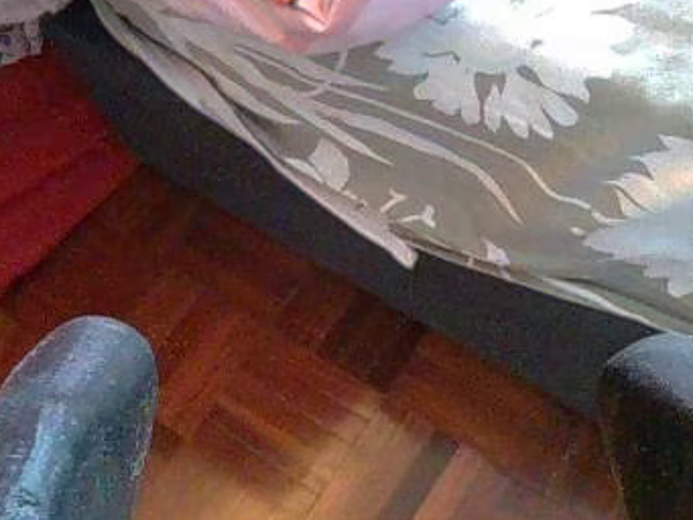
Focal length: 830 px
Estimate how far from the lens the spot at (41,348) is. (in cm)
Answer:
Estimated at 8.8 cm.
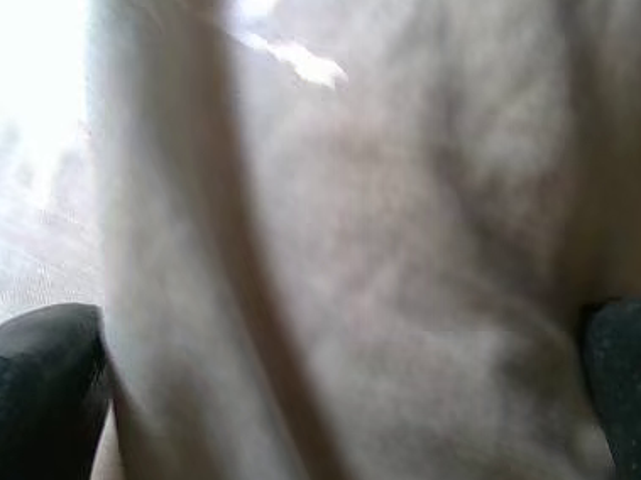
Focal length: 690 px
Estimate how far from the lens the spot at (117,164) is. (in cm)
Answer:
Estimated at 9.6 cm.
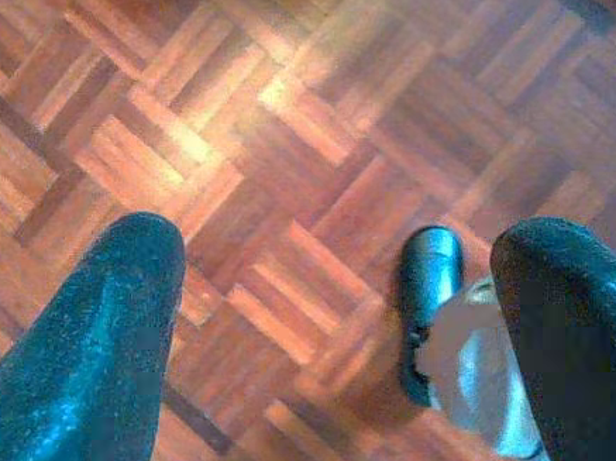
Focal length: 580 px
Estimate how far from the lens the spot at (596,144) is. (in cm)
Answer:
Estimated at 64.6 cm.
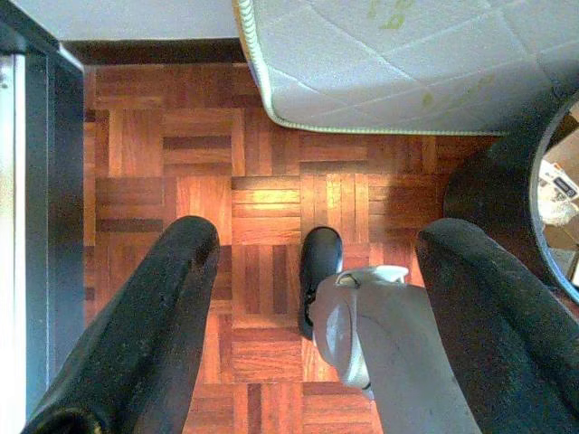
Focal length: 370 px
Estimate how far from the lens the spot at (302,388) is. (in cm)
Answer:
Estimated at 65.0 cm.
